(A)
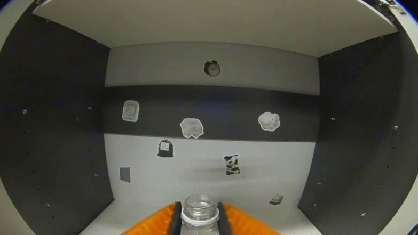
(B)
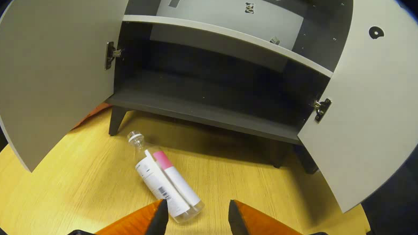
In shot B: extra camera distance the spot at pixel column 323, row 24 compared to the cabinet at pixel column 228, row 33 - 7.6 centimeters
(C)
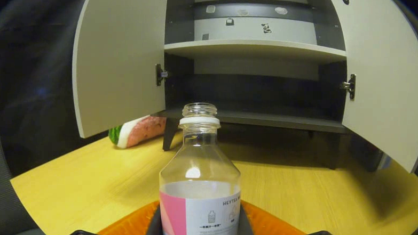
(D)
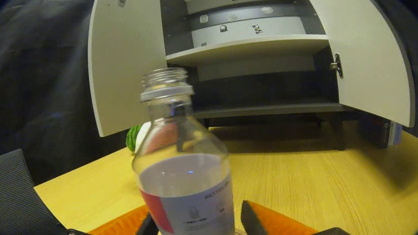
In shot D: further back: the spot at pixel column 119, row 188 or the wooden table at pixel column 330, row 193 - the spot at pixel column 119, row 188
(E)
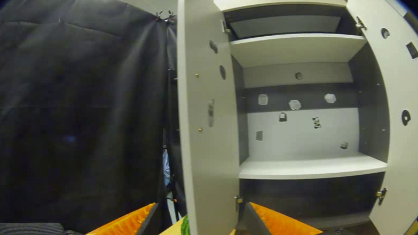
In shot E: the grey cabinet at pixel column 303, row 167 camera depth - 43.2 centimeters
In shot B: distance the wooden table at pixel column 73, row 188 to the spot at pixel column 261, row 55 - 64.0 centimeters
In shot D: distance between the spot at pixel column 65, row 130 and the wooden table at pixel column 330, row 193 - 84.9 centimeters
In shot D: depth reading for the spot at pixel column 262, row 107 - 35.3 centimeters
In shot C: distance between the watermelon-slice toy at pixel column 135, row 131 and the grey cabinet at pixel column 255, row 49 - 42.4 centimeters
